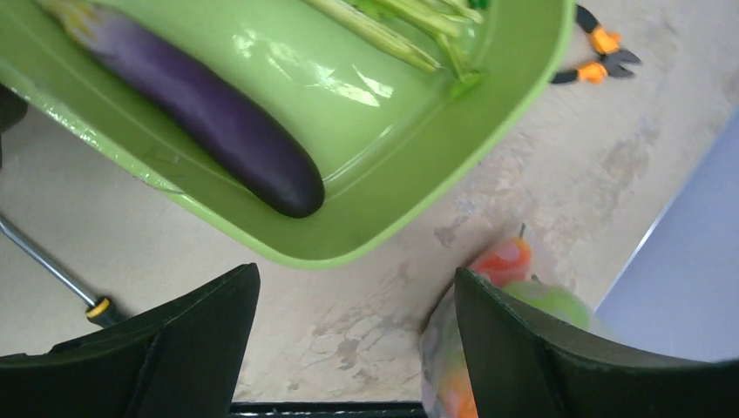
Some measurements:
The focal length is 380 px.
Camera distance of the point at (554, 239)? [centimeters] 48.0 centimeters
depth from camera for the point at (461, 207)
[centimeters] 39.8 centimeters
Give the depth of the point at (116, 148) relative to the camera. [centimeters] 18.9 centimeters
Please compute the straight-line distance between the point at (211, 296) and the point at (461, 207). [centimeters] 32.6 centimeters
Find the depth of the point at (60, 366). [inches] 2.1 inches
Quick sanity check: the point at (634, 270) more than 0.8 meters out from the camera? no
